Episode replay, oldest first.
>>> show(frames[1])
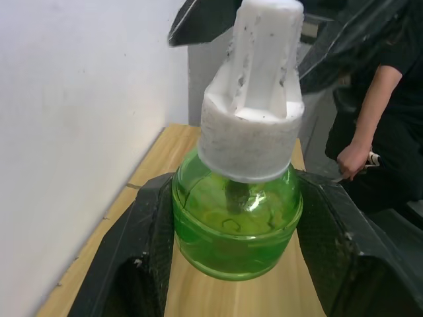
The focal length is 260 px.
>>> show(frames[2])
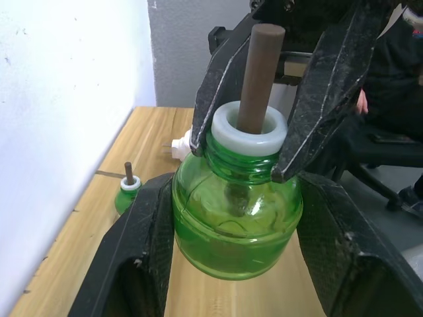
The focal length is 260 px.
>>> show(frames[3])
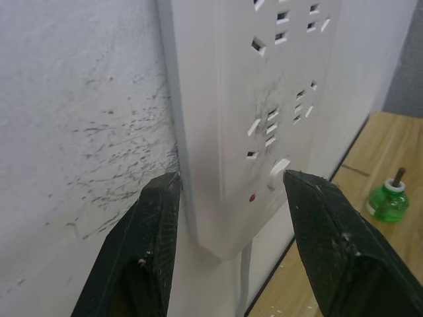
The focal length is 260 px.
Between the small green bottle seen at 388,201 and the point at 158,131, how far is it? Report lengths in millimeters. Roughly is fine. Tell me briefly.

Roughly 353 millimeters in a straight line.

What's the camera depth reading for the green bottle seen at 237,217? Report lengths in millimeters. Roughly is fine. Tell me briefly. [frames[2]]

Roughly 71 millimeters.

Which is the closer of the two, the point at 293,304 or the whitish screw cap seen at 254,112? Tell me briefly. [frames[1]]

Should be the whitish screw cap seen at 254,112.

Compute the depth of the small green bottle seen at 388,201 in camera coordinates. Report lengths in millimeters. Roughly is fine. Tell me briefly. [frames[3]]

Depth: 338 millimeters.

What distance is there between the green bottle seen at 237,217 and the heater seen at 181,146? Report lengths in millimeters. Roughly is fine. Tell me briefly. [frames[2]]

Estimated: 323 millimeters.

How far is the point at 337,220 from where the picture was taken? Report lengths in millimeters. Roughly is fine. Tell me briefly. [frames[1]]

About 63 millimeters.

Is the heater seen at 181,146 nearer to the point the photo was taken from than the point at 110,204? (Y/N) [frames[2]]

N.

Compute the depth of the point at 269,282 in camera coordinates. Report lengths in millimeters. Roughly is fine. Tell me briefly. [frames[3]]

The camera is 300 millimeters from the point at 269,282.

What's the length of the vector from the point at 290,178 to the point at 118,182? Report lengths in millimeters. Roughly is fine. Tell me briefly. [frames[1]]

roughly 378 millimeters

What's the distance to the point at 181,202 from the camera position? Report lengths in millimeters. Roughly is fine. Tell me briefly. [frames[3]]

The depth is 123 millimeters.

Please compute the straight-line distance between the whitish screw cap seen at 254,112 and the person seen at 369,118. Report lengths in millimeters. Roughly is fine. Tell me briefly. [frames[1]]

Straight line: 867 millimeters.

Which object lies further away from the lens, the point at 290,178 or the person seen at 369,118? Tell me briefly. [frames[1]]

The person seen at 369,118 sits farther back.

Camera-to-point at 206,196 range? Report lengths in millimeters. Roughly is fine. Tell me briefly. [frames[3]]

Around 115 millimeters.

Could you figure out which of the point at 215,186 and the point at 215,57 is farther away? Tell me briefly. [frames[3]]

I think the point at 215,186.

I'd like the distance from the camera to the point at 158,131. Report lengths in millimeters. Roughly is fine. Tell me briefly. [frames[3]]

Its depth is about 102 millimeters.

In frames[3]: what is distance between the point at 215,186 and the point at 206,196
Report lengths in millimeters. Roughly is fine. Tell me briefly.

About 7 millimeters, straight-line.

